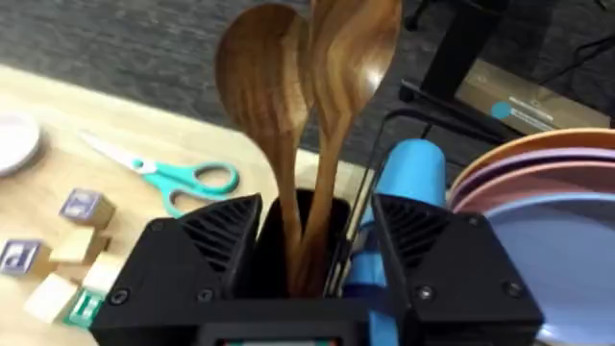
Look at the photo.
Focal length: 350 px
Guess how far the point at x=560, y=308 is from the lens. Measure in mm. No need to be exact.
Answer:
Roughly 304 millimetres from the viewpoint.
I'd like the distance from the camera to the point at x=600, y=92. Measure in mm. No need to be exact.
Answer:
I'd say 2070 millimetres.
distance camera the blue cylinder at x=413, y=183
Measure in mm. No need to be exact.
Answer:
Maybe 310 millimetres.
How far away from the viewer does the point at x=438, y=35 sit in mm? No need to be exact.
Answer:
About 2089 millimetres.
distance camera the point at x=512, y=63
Measure in mm. No need to be exact.
Answer:
I'd estimate 2108 millimetres.
Need the closer of the point at x=183, y=175 and the point at x=189, y=101 to the camera.
Answer:
That would be the point at x=183, y=175.
